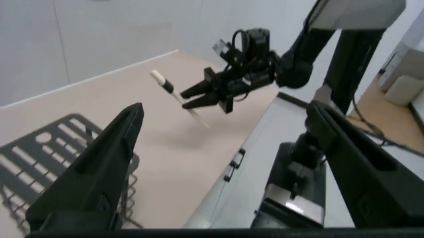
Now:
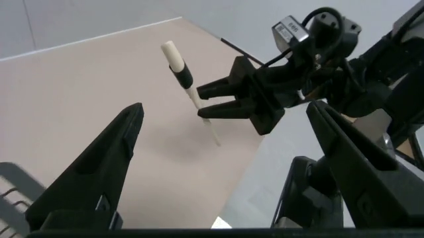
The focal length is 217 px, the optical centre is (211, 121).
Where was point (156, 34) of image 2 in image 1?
[162, 63]
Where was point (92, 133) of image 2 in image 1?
hidden
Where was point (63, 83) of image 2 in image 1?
[94, 102]
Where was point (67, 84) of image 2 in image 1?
[97, 102]
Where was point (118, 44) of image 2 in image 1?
[133, 73]
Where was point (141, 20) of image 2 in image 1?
[149, 54]
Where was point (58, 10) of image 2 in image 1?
[89, 52]
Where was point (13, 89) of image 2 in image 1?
[61, 108]
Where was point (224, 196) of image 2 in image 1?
[223, 170]
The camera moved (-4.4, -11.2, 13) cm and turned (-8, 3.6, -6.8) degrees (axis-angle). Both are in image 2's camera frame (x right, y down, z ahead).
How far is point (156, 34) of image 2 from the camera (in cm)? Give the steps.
Same point in image 1: (162, 63)
Lens distortion: small
Corrected for the turn = (162, 63) rotated by (8, -3.6, 6.8) degrees = (154, 21)
Shift in y = 21 − 34 = -13 px
Pixels from centre = 21 − 121 = -100 px
Depth = (focal length × move down − pixels from centre × move ahead) / shift = (217 × (-11.2) − (-100) × 13) / (-13) = (-2430.4 − (-1300)) / (-13) = -1130.4 / (-13) = 87.0 cm
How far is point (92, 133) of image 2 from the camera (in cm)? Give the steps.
Same point in image 1: hidden, so can't triangulate
Estimated depth ≈ 45.4 cm
